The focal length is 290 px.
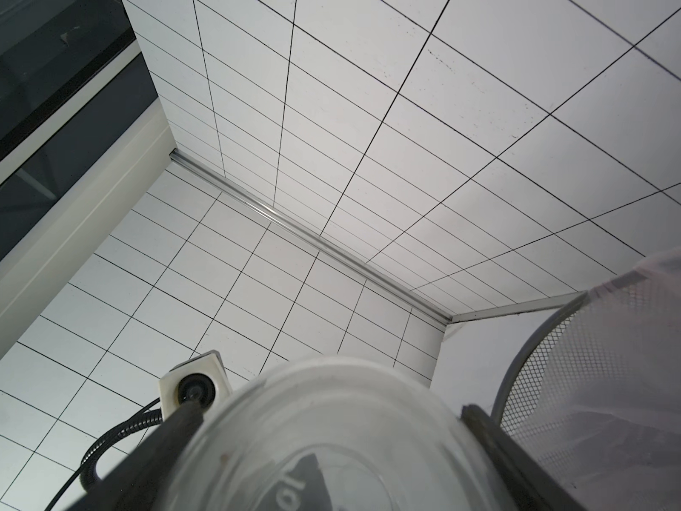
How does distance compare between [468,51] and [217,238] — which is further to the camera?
[217,238]

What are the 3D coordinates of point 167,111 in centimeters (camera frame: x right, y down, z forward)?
(-42.8, -32.9, 68.8)

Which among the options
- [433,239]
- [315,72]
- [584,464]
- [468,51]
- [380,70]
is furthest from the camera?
[433,239]

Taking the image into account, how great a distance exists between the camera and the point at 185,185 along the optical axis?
0.81m

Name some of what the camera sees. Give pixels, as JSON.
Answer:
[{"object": "empty clear jar", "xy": [333, 441]}]

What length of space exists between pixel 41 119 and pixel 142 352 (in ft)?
4.93

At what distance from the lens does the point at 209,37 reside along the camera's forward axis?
454 mm

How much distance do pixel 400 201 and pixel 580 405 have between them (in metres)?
0.41

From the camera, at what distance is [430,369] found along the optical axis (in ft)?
2.81

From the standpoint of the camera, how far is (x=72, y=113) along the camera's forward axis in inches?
58.80

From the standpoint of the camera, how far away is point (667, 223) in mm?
374

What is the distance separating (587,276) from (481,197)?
234 mm

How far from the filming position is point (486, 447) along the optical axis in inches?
3.13

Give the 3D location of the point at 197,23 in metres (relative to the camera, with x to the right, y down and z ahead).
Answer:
(-0.227, -0.341, 0.442)

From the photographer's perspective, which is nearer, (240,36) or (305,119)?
(240,36)

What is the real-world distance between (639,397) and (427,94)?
351 millimetres

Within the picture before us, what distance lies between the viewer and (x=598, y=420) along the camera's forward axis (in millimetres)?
230

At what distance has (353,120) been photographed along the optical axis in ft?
1.51
